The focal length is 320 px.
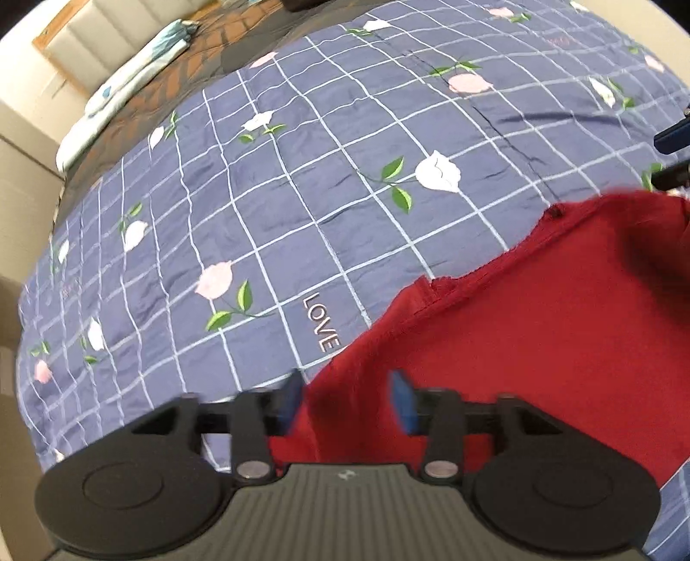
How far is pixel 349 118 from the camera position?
0.335 meters

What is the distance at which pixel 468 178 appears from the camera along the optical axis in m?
0.282

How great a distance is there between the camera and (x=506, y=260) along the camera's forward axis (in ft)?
0.794

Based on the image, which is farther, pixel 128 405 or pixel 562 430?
pixel 128 405

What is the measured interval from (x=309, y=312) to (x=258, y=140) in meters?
0.244

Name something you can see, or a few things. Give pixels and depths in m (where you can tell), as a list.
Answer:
- padded headboard [86, 39]
- small red garment [539, 345]: 0.215 m

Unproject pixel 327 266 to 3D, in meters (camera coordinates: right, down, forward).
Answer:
(-0.019, -0.032, 0.304)

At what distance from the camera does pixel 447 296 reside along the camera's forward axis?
0.237 metres

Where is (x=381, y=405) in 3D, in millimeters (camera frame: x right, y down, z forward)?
(24, 75, 219)

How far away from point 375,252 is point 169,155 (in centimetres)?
38.8

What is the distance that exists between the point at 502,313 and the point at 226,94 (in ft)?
1.706

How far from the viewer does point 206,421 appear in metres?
0.085

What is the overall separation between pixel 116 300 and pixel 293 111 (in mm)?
364

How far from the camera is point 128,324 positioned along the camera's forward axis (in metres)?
0.361

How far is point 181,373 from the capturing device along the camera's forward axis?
1.045 ft

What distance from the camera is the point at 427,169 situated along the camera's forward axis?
11.67 inches

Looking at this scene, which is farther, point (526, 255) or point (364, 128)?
point (364, 128)
